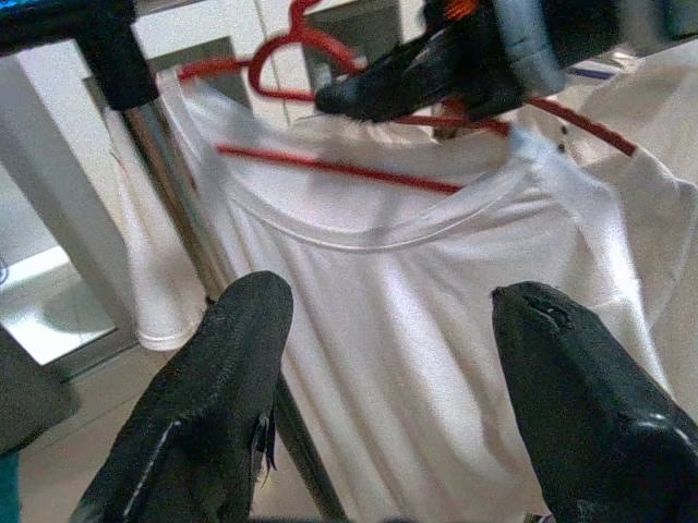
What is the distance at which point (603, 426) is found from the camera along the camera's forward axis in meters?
0.061

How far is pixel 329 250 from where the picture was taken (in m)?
0.340

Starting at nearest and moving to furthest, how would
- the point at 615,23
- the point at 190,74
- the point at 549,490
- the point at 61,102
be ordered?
the point at 549,490, the point at 615,23, the point at 190,74, the point at 61,102

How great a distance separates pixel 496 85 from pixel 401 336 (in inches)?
8.40

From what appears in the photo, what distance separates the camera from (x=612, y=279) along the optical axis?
0.894ft

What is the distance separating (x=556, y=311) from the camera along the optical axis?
0.260ft

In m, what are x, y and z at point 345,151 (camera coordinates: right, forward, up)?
(-0.004, 0.313, 0.078)

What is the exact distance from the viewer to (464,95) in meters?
0.197

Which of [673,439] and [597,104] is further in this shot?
[597,104]

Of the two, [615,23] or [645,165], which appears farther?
[645,165]

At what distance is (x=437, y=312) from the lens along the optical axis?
0.337 metres

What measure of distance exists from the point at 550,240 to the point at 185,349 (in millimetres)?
257

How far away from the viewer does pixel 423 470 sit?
42.5cm

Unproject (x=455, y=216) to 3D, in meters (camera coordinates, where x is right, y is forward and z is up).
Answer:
(0.069, 0.293, 0.031)

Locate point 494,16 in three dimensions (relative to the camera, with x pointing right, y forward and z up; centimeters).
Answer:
(5.7, 17.3, 9.7)

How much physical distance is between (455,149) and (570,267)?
0.105 meters

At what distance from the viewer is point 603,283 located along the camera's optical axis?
27.5 cm

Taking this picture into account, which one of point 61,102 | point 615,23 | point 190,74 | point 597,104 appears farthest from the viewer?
point 61,102

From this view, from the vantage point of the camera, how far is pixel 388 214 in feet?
1.037

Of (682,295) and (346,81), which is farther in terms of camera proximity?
(682,295)

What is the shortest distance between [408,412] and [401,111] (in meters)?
0.278

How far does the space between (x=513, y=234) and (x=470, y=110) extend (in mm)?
102

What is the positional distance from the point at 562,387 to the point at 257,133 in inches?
11.48
